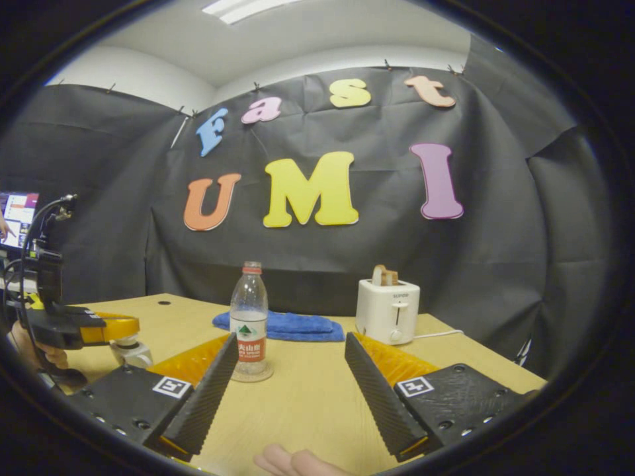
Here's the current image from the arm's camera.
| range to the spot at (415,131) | 26.8 in |
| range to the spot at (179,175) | 40.8 in |
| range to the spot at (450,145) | 24.0 in |
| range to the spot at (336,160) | 29.7 in |
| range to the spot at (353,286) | 26.4 in |
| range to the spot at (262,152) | 34.6 in |
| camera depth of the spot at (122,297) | 30.9 in |
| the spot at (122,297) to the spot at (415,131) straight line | 69.0 in |
